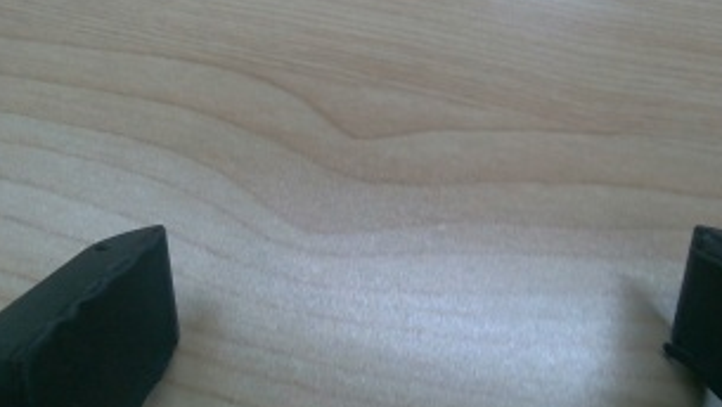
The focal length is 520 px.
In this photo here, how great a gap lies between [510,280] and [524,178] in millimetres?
24

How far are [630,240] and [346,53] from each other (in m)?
0.079

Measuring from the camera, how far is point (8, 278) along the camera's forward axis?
0.344 ft

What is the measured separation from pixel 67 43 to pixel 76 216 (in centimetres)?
5.2

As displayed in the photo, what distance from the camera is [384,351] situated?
9.6 centimetres

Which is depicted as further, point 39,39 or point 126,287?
point 39,39

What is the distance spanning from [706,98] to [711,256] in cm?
6.5

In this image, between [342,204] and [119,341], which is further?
[342,204]

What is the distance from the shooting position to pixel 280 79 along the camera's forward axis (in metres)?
0.127

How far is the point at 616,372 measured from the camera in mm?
93

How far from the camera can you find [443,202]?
110 mm

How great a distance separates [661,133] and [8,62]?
6.27 inches

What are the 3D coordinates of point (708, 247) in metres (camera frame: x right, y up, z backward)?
(0.052, -0.007, -0.075)

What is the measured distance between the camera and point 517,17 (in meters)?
0.134

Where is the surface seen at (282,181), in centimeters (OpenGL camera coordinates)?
(-1.7, 0.5, -11.3)

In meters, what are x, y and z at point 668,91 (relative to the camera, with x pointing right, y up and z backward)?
(0.074, 0.027, -0.121)

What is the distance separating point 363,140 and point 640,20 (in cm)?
8.1

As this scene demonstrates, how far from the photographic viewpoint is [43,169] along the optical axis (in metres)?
0.116

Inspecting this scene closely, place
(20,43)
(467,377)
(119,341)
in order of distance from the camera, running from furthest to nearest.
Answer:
1. (20,43)
2. (467,377)
3. (119,341)

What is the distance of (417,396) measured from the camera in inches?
3.64

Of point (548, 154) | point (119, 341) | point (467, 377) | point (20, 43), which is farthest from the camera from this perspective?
point (20, 43)

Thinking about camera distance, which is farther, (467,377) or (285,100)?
(285,100)

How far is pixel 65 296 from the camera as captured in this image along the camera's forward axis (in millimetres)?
64
